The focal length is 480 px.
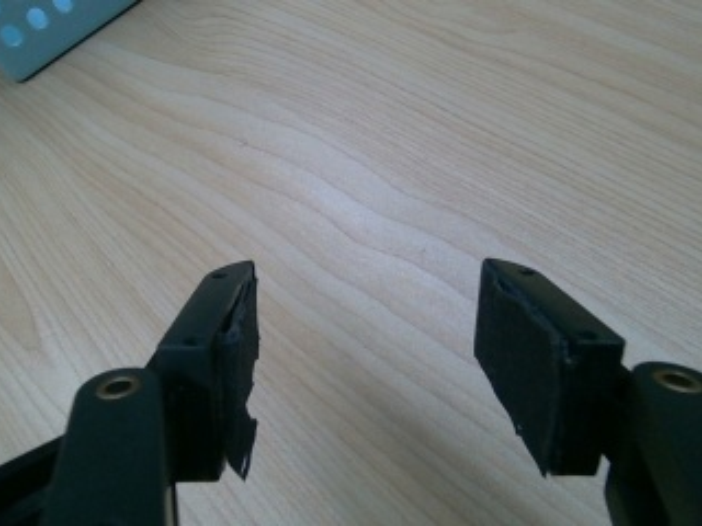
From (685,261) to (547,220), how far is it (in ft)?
0.146

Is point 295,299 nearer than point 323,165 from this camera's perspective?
Yes

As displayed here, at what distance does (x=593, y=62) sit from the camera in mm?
205

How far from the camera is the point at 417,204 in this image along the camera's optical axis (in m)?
0.181

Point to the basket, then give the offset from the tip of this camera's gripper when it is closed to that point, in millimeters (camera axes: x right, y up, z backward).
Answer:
(29,27), offset (-159, 121, -109)

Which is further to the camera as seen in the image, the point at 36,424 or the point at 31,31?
the point at 31,31

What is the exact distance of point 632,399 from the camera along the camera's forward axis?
68mm

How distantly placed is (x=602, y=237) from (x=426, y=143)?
0.240 ft

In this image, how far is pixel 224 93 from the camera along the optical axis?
218mm

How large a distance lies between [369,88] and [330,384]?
0.131m

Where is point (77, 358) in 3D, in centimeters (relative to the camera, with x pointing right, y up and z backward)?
(-9.7, -3.4, -16.3)

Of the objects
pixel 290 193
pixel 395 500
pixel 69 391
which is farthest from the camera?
pixel 290 193

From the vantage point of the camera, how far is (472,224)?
17.5 cm

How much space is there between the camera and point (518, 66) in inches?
8.22

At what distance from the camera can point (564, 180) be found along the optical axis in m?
0.180

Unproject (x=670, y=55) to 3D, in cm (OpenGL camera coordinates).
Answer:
(13.2, 8.6, -20.3)

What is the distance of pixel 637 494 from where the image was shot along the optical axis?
0.064 meters

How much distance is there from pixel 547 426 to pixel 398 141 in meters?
0.143
